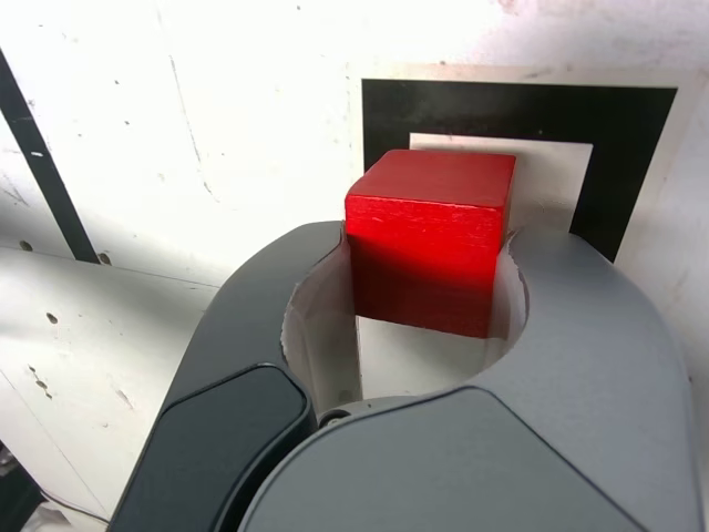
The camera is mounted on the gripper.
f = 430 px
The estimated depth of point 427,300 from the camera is 117 millimeters.
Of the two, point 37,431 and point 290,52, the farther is point 37,431.
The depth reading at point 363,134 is 164 millimeters.
